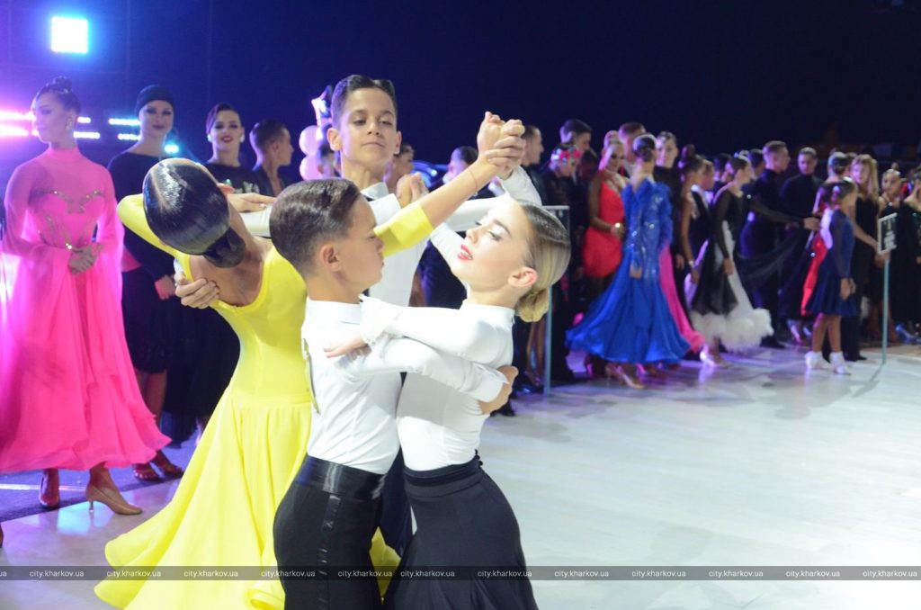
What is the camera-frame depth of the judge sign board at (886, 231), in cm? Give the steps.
Edge pixels: (887, 214), (885, 253)
True size across the line of sight ≈ 29.8 cm
Size in the image = √((887 - 885)² + (253 - 214)²) = 39 px
Focal length ≈ 1010 px
Depth = focal length · true size / size in the image = 1010 · 29.8 / 39 = 771.7 cm
